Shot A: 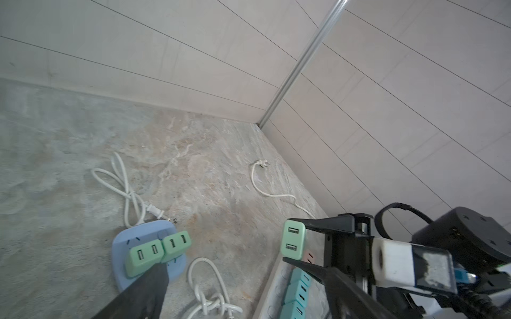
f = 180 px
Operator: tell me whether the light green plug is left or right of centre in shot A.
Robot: left
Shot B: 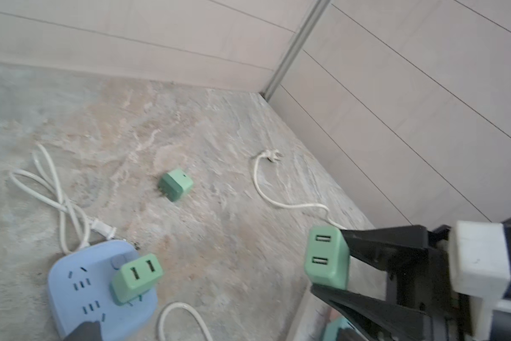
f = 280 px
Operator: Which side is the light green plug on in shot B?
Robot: left
